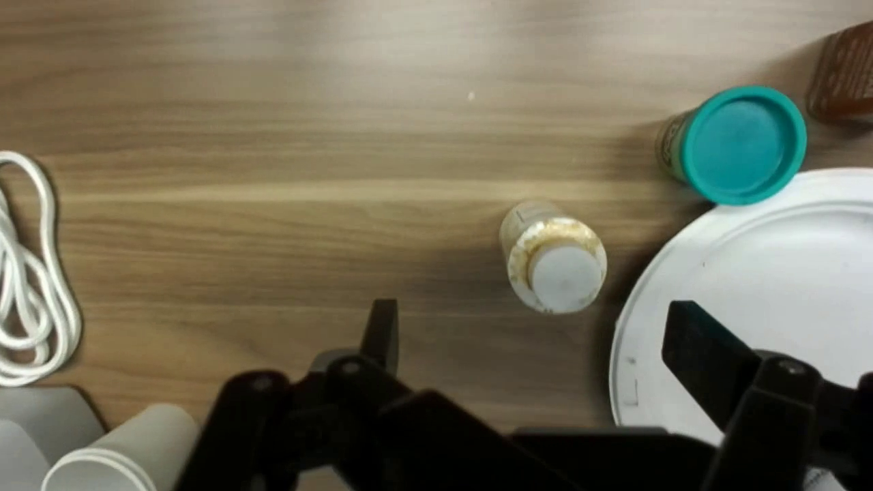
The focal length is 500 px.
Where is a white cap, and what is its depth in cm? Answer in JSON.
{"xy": [565, 273], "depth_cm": 19.1}
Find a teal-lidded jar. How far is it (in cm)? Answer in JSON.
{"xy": [732, 144], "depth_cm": 22.0}
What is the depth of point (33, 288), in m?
0.32
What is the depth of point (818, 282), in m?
0.28
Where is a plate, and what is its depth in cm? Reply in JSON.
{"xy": [768, 260], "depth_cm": 27.6}
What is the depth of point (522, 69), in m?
0.27
